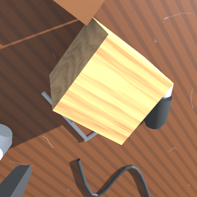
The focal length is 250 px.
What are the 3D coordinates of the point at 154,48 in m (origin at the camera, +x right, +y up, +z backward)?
(0.043, 0.039, -0.192)

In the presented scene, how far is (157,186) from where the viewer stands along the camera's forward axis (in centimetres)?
26.8

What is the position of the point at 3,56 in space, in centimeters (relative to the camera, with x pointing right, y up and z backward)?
(-6.3, 2.8, -17.4)

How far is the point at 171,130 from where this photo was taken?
235 millimetres

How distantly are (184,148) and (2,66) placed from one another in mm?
183

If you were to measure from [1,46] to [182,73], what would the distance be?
140 millimetres

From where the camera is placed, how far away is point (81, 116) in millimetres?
147

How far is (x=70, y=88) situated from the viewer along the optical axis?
137 millimetres

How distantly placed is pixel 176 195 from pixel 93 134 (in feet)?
0.46

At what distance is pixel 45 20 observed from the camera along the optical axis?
0.17 m

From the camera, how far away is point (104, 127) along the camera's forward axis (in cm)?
15.4

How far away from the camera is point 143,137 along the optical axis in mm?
232

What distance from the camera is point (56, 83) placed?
16.1 centimetres
